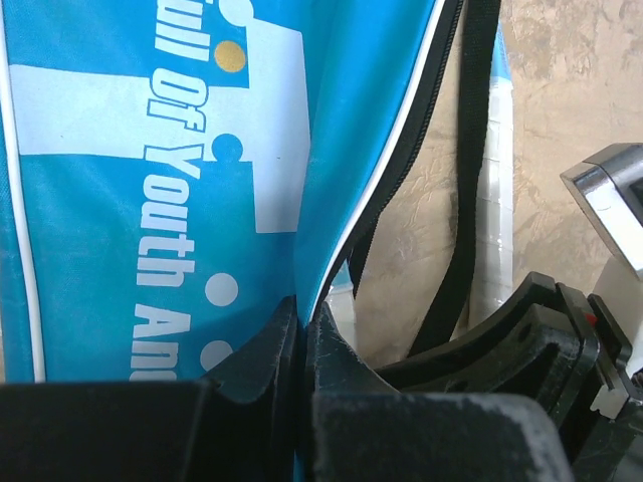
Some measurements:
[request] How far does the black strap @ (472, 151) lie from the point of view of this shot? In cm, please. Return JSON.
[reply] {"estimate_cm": 25.0}
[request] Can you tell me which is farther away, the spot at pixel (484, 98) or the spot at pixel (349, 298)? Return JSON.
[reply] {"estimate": "spot at pixel (484, 98)"}
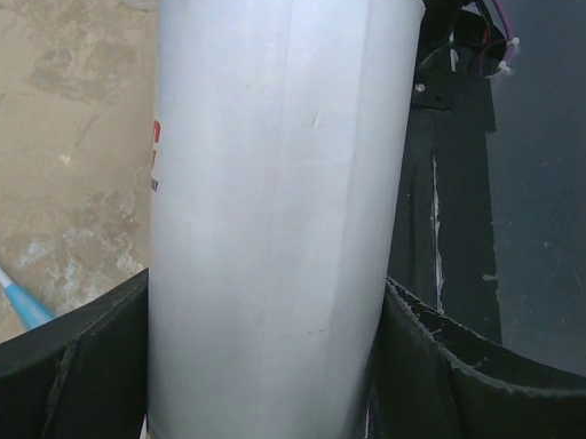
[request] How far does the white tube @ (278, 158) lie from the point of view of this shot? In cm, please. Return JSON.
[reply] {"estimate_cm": 8.5}
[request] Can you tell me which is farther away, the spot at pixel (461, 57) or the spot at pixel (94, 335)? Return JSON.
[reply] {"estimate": "spot at pixel (461, 57)"}
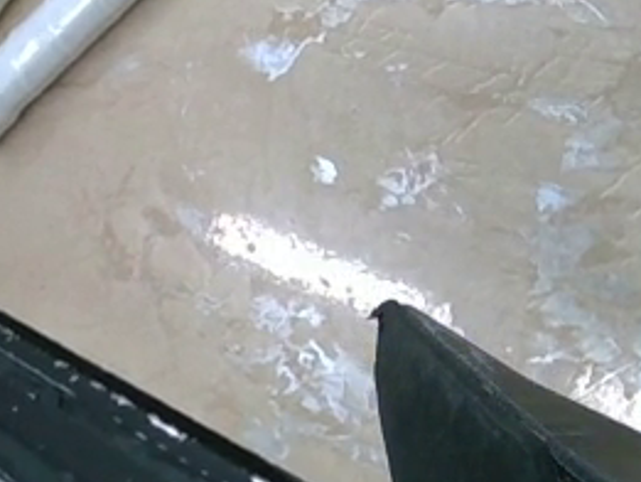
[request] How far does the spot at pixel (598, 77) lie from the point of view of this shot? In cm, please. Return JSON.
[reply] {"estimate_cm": 30.7}
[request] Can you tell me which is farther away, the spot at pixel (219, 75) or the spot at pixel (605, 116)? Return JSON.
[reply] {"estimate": "spot at pixel (219, 75)"}
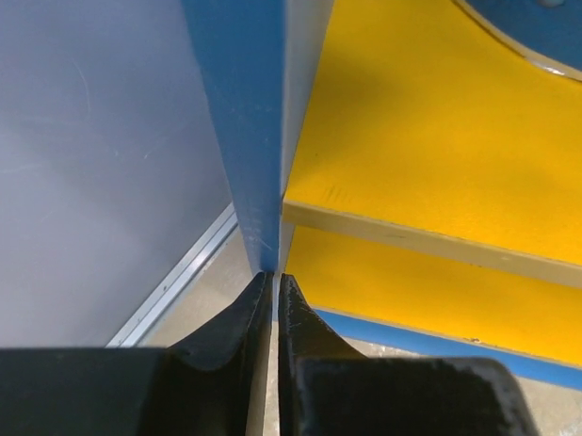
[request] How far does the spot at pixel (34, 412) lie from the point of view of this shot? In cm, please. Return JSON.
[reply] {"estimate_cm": 3.0}
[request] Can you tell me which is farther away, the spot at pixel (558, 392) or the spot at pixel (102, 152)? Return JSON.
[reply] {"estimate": "spot at pixel (558, 392)"}
